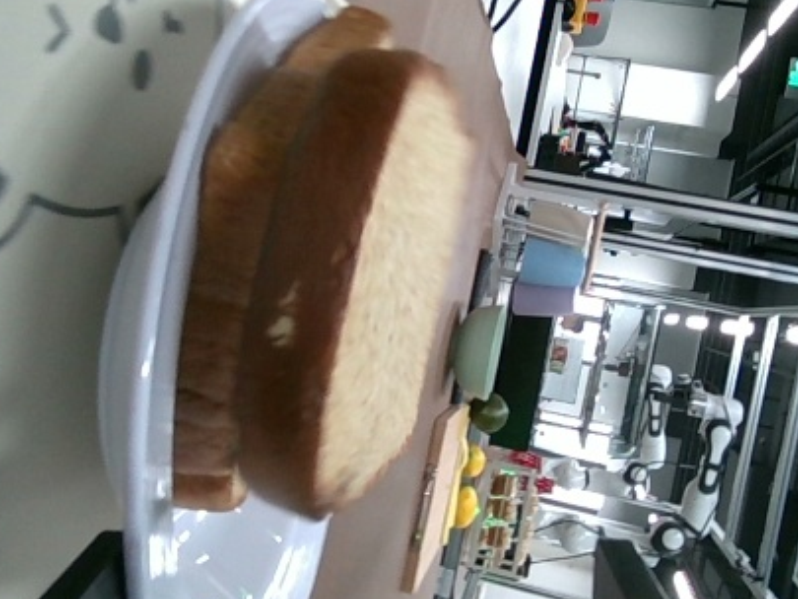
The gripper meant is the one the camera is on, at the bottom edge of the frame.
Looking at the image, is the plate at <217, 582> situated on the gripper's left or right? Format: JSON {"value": "left"}
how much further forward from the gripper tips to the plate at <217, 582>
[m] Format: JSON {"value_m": 0.061}
